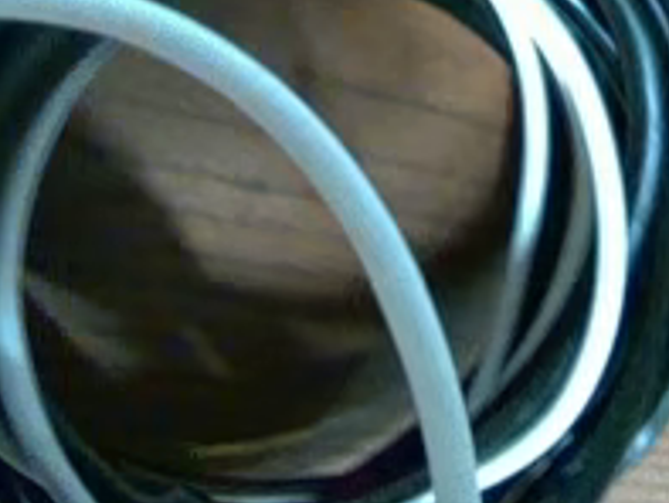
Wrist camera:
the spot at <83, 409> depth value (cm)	13.9
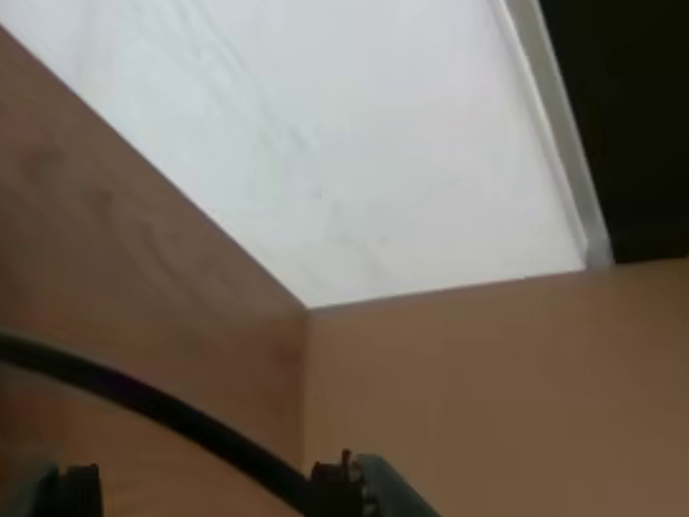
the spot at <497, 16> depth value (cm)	63.0
